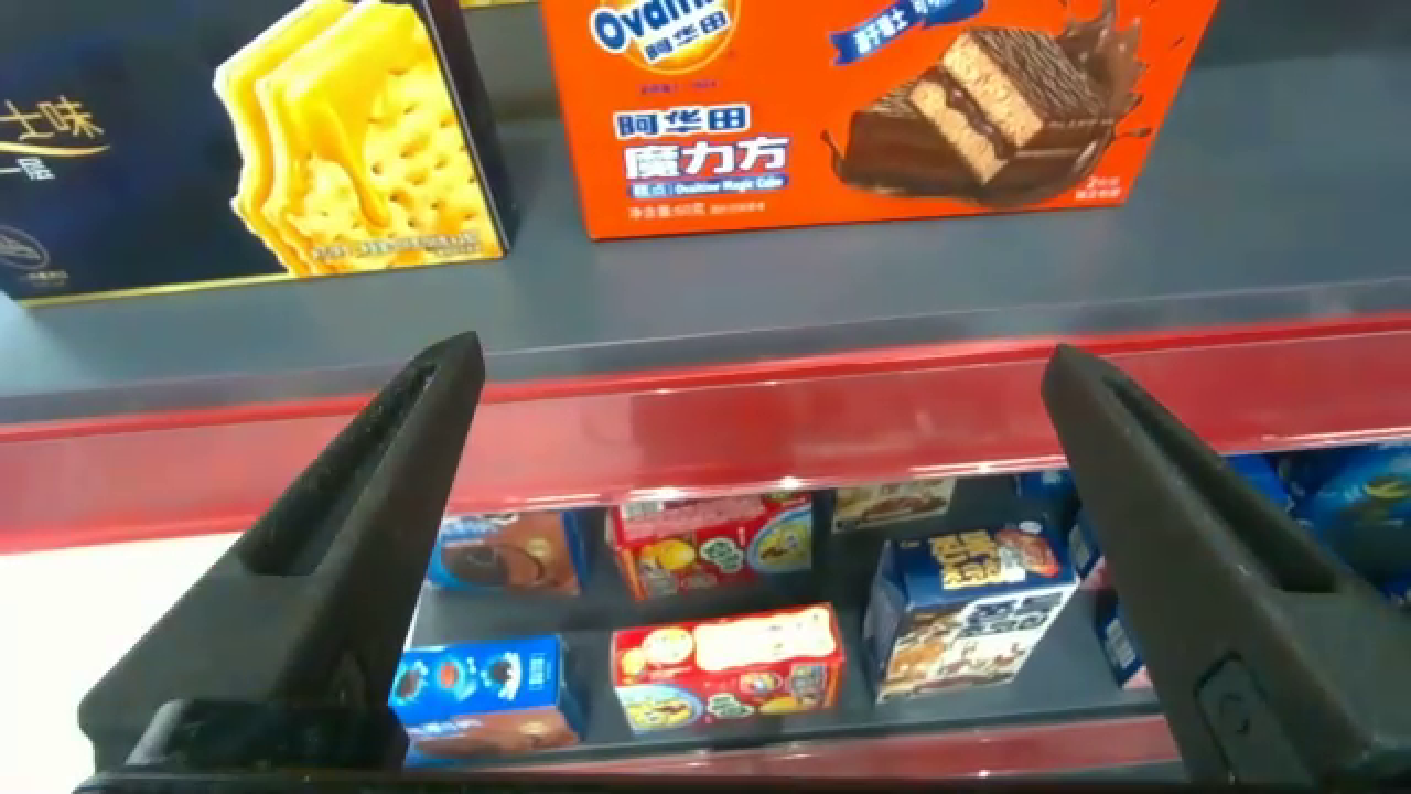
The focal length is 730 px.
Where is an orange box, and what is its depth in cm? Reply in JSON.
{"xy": [766, 113], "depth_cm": 20.0}
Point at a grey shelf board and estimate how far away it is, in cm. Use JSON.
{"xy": [1251, 239], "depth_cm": 21.7}
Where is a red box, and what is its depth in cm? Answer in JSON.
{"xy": [746, 664], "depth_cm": 44.0}
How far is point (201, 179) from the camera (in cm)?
19.5
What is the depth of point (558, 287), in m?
0.215
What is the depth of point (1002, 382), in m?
0.197
